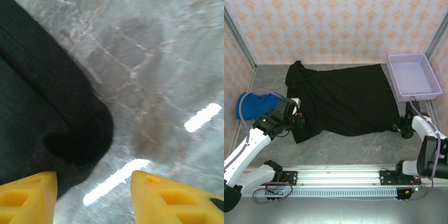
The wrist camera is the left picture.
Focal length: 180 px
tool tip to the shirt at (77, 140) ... 0.9 in
